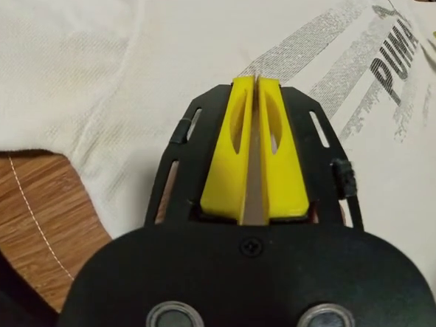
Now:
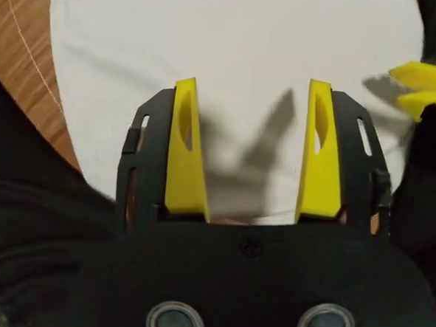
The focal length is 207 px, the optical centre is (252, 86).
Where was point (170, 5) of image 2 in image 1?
hidden
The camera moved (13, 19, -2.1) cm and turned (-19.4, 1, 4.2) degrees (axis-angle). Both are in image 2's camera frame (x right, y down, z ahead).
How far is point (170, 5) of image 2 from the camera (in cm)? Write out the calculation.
In image 1: hidden, so can't triangulate
Depth by eye ≈ 20.2 cm
